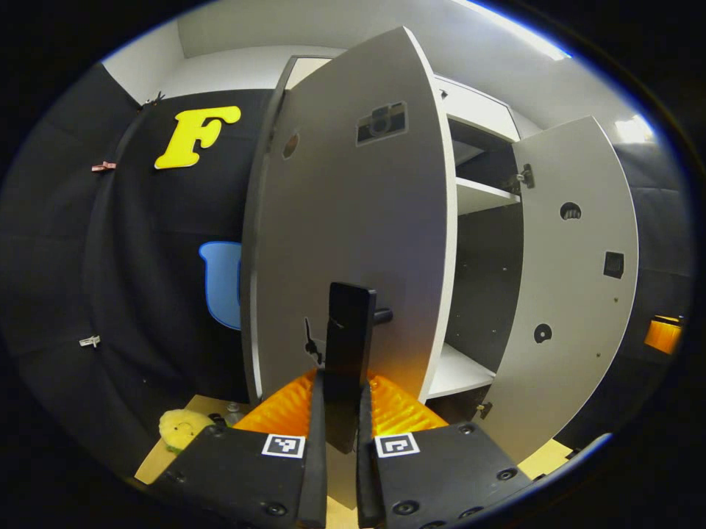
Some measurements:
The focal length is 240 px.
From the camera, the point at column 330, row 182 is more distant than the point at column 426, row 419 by 0.066 metres.
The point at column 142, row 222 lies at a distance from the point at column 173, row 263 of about 0.066 metres.
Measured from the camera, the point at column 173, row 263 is 0.181 metres away.
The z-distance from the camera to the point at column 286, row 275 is 0.151 metres.
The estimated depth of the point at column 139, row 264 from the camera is 0.166 metres.
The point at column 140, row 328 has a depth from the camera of 0.164 metres.
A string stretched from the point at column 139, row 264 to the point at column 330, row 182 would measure 0.213 metres.
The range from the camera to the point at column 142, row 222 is 0.166 metres.
